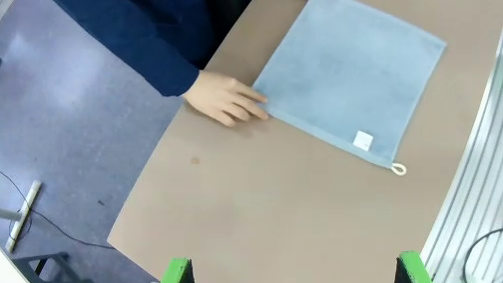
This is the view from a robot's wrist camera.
the towel est. width (mm): 334
the towel at (351,79) / the white tag at (363,139) distance (mm): 138
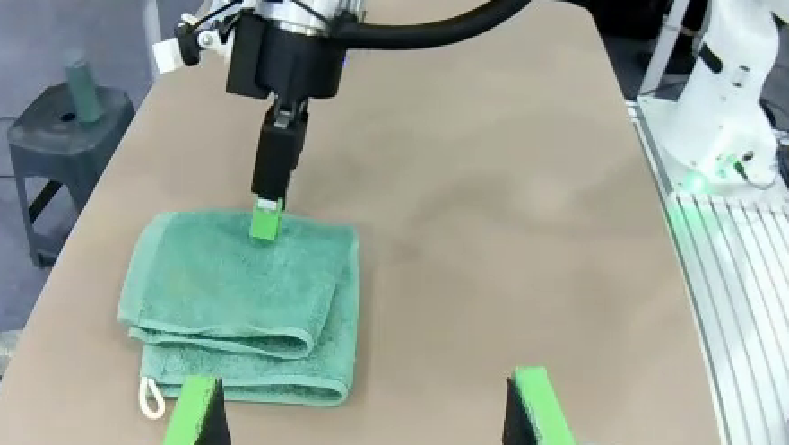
the green towel est. width (mm): 195
